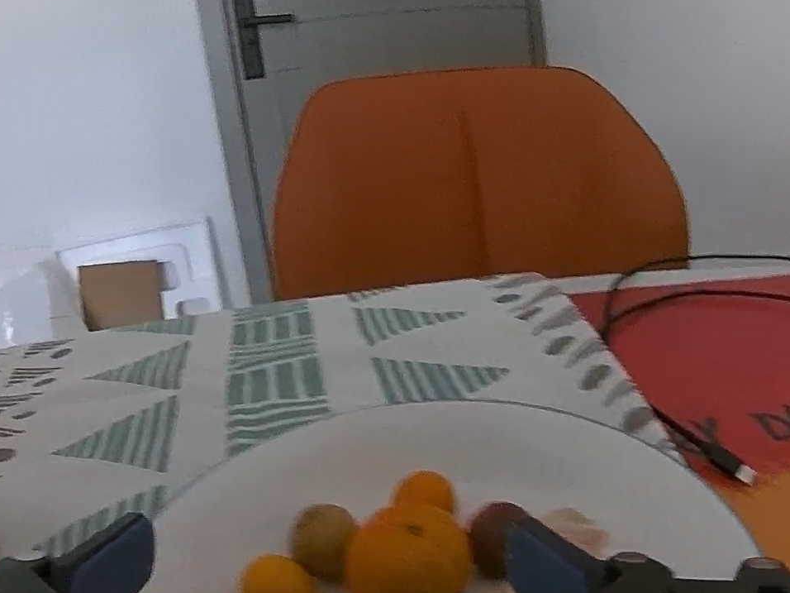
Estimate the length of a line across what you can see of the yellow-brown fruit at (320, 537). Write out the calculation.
Actual size: about 2.6 cm
Edges: (311, 574), (330, 504)
Size in the image = sqrt((330 - 311)^2 + (574 - 504)^2) = 73 px
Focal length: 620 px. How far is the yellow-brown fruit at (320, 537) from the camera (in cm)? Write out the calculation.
Depth = focal length * actual size / size in the image = 620 * 2.6 / 73 = 22.1 cm
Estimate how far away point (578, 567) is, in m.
0.096
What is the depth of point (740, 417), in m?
0.272
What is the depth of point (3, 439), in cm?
33.8
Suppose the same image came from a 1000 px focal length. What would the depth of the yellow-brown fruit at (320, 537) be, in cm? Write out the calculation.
Depth = focal length * actual size / size in the image = 1000 * 2.6 / 73 = 35.6 cm
